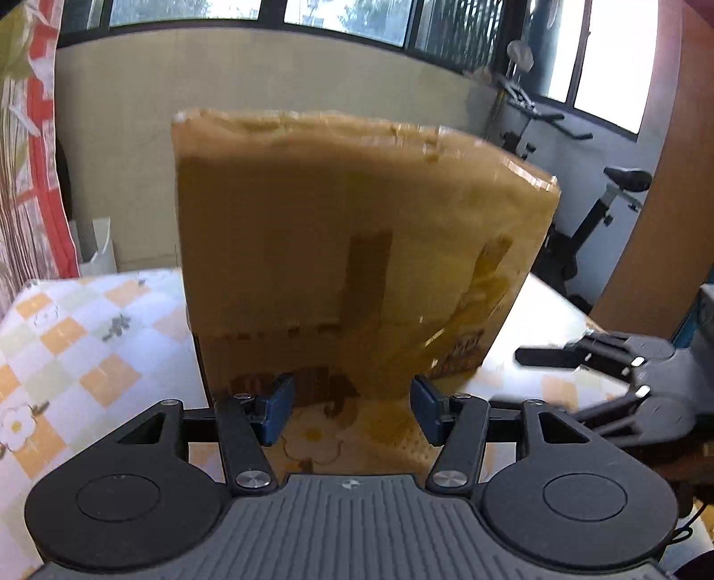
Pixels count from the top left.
Relative to the camera, the point at 96,421 sits at a depth of 22.1 centimetres.
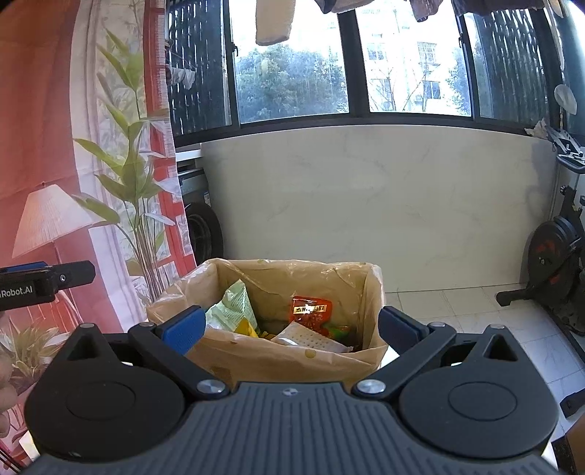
Relative to the camera, the point at 196,422 sits at a depth of 4.4 centimetres.
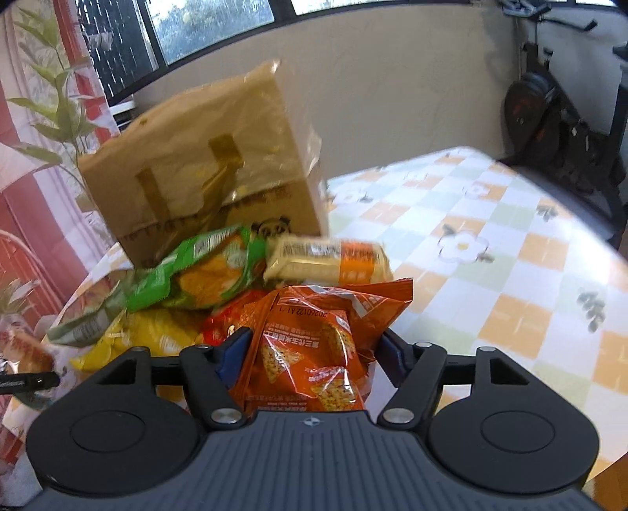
Relative to the camera, the point at 366,66 sits at a depth of 127.8 centimetres.
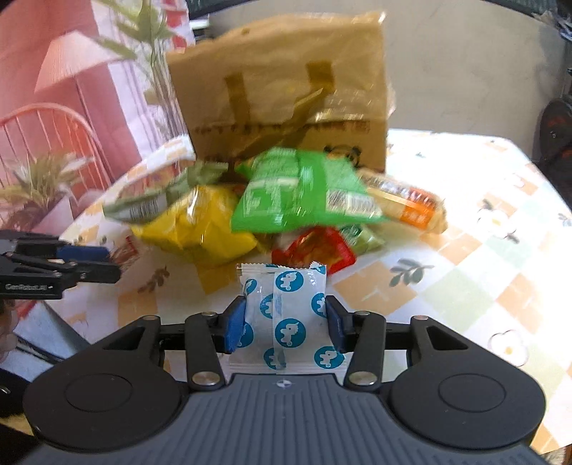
Relative to the camera, the point at 268,100 sits at a depth of 29.7 centimetres.
